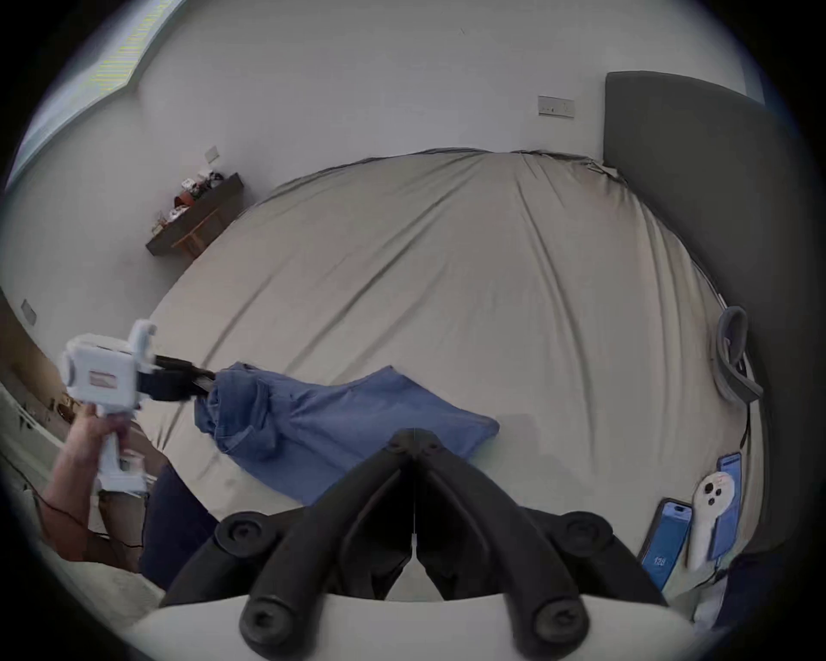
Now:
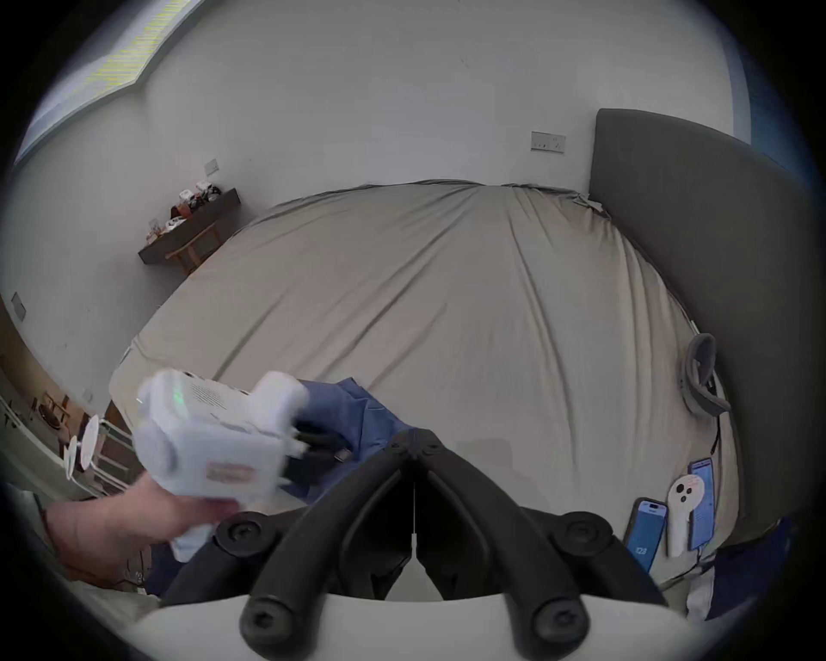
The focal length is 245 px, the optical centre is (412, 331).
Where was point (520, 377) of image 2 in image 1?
[530, 346]
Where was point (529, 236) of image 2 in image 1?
[540, 199]
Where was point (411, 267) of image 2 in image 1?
[410, 231]
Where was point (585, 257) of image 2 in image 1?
[601, 220]
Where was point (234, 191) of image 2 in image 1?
[236, 176]
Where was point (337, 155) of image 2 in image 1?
[337, 131]
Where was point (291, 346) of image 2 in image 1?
[281, 319]
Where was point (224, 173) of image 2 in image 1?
[225, 159]
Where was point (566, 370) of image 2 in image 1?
[584, 339]
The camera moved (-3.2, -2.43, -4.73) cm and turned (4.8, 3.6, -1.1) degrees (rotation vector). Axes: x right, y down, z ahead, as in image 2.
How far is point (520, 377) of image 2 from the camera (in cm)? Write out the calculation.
Same point in image 1: (530, 346)
Lens distortion: too large to triangulate
Depth by eye: about 36.4 cm
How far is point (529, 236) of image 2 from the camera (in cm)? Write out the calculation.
Same point in image 1: (540, 199)
Lens distortion: too large to triangulate
Depth by eye: about 66.1 cm
